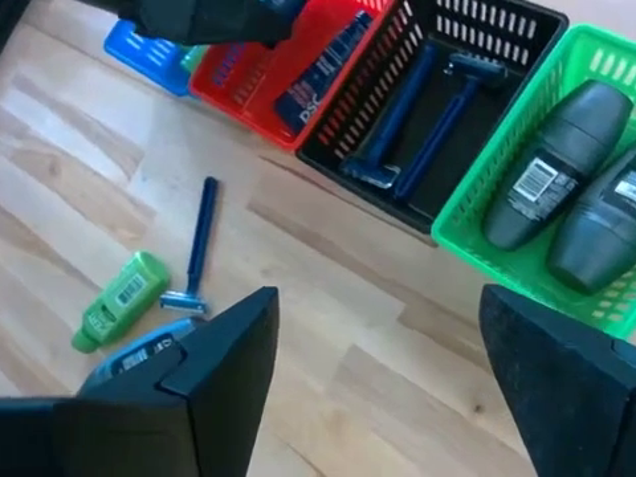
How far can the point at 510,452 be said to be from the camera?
0.853ft

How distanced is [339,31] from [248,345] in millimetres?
339

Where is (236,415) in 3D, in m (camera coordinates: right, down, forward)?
(-0.014, 0.031, 0.077)

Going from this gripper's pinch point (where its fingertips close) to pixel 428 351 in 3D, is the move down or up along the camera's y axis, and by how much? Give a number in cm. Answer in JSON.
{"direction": "down", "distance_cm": 5.9}

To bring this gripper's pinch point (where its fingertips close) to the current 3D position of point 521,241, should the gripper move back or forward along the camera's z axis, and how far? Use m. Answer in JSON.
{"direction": "forward", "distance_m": 0.156}

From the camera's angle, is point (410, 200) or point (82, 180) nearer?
point (410, 200)

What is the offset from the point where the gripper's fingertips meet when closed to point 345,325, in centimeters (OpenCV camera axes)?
(0.2, 4.5, 20.7)

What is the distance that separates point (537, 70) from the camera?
249mm

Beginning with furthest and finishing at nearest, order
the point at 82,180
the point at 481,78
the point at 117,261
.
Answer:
the point at 82,180 > the point at 117,261 > the point at 481,78

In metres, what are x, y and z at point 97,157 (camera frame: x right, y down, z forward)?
(-0.218, -0.081, 0.443)

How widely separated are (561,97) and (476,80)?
59 millimetres

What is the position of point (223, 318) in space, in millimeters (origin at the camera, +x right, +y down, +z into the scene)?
(-18, 16, 86)

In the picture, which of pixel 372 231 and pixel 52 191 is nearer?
pixel 372 231

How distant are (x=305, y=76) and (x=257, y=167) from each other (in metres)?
0.084

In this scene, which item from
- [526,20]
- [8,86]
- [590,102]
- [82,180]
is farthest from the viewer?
[8,86]

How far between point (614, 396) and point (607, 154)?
230 mm

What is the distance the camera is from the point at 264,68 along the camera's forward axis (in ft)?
1.231

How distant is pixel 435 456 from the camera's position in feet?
0.907

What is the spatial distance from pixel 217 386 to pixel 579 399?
0.191ft

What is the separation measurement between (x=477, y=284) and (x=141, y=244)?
11.52 inches

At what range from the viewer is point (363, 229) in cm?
32.3

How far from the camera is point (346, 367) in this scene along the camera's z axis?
1.015 feet

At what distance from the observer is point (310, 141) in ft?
0.967

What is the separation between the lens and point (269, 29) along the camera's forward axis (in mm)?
292

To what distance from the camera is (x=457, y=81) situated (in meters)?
0.312

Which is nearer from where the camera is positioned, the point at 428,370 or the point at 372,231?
the point at 428,370

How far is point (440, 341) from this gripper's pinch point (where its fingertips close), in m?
0.198
